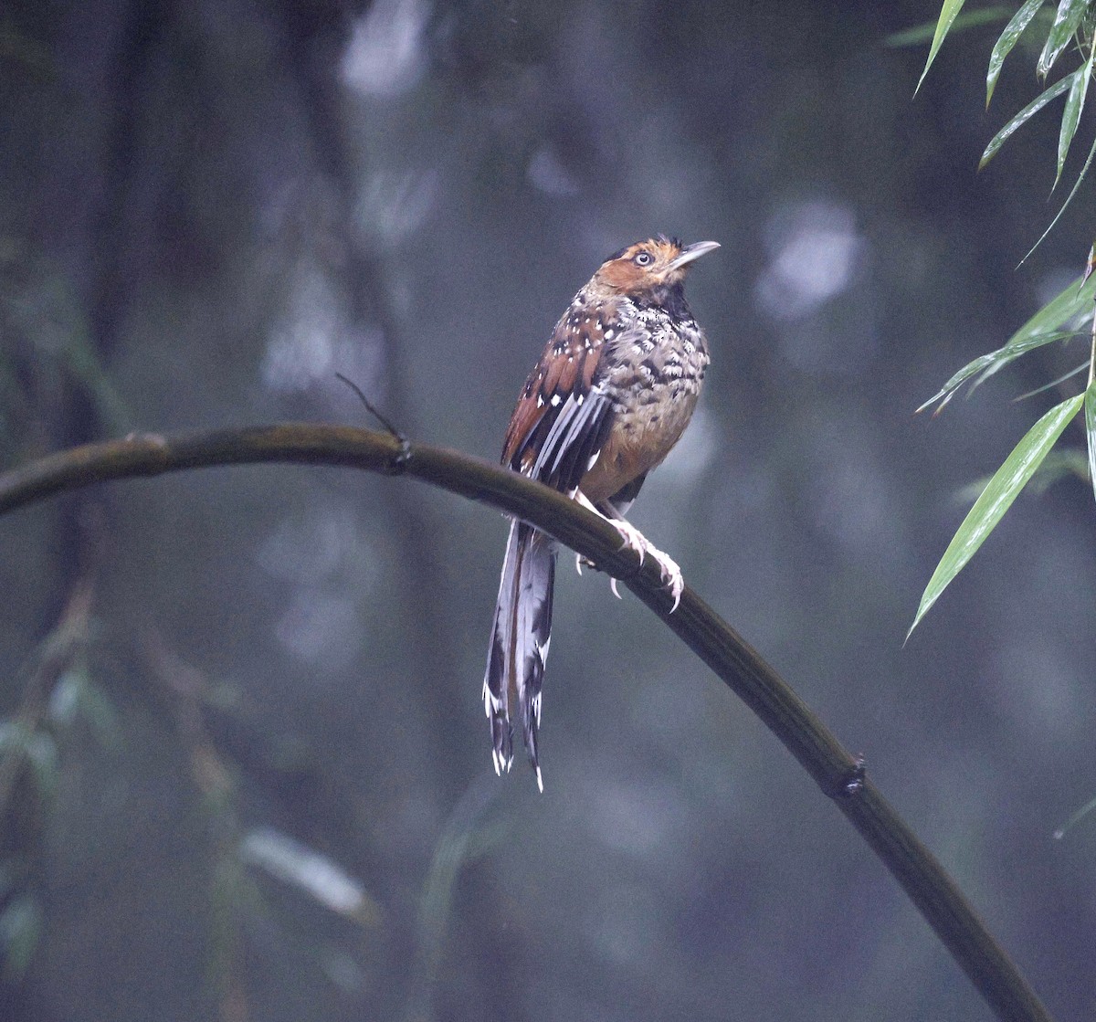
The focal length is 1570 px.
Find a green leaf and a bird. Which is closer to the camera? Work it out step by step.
Green leaf: pixel (997, 499), depth ≈ 62.5 cm
Bird: pixel (593, 449), depth ≈ 76.4 cm
Comparison: 62.5 < 76.4
Answer: green leaf
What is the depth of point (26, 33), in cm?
93.1
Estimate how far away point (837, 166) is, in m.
0.941
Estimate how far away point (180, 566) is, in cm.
96.3
